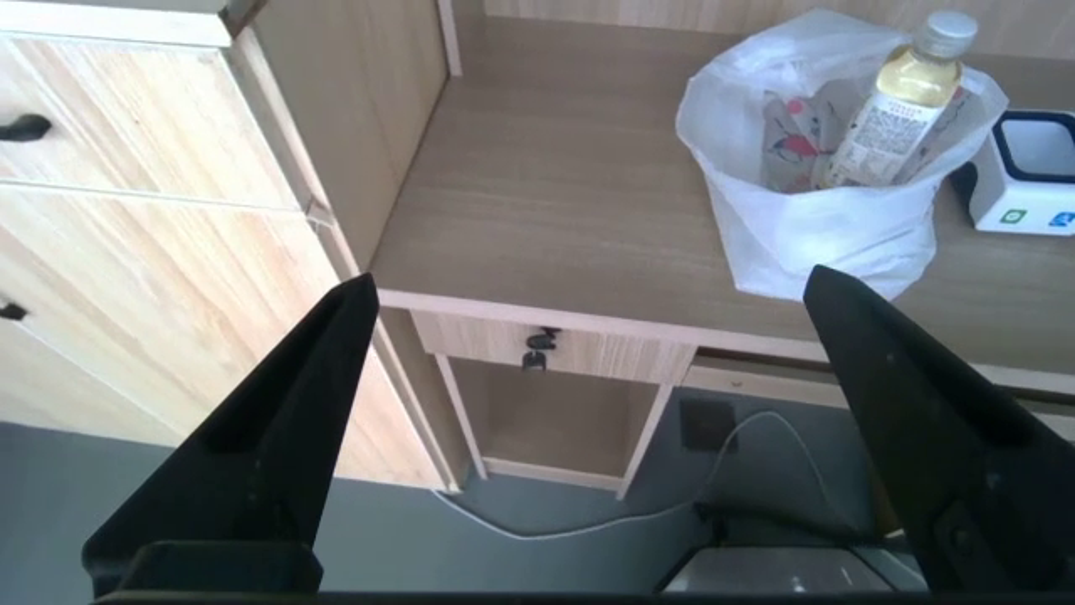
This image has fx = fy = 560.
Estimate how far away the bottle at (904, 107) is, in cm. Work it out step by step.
Real span ≈ 5.7 cm
Edges: (875, 88), (931, 126)
Apparent span = √((931 - 875)² + (126 - 88)²) = 68 px
Distance from the camera = focal length · real span / apparent span = 560 · 5.7 / 68 = 46.9 cm
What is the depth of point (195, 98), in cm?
33.8
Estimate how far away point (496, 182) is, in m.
0.585
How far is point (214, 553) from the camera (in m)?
0.066
